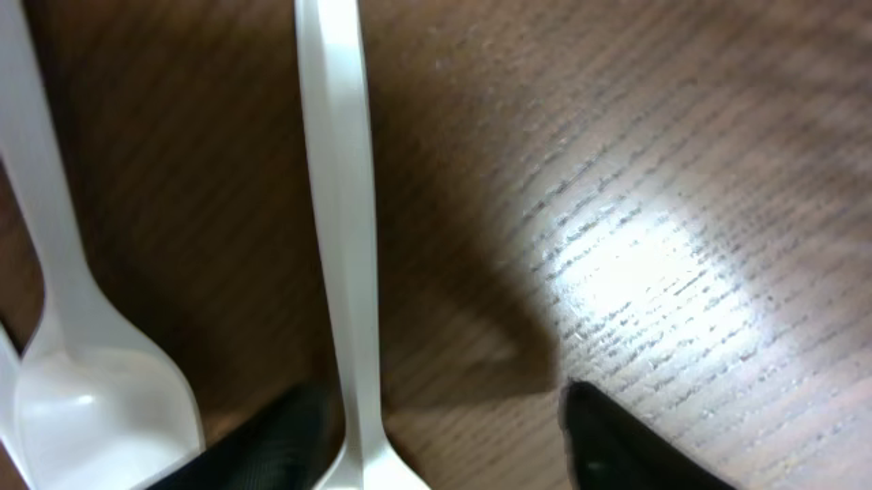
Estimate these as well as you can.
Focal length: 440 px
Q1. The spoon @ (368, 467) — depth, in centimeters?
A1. 10 centimeters

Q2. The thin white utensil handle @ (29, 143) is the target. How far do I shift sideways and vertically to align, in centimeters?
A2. left by 7 centimeters, then up by 5 centimeters

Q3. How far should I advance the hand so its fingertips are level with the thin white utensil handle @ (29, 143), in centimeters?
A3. 1 centimeter

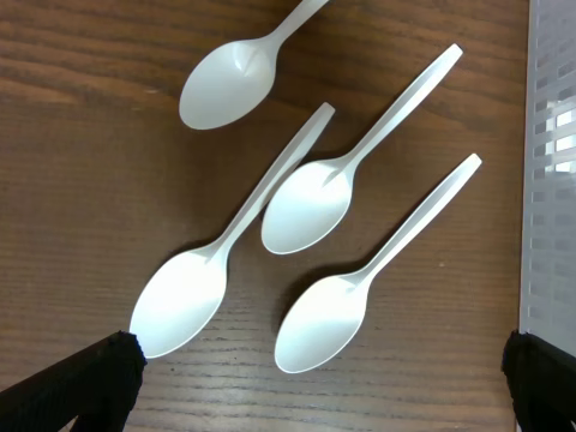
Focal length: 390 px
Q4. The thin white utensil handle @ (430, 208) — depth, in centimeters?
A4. 23 centimeters

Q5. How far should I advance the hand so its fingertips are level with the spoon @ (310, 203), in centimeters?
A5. 12 centimeters

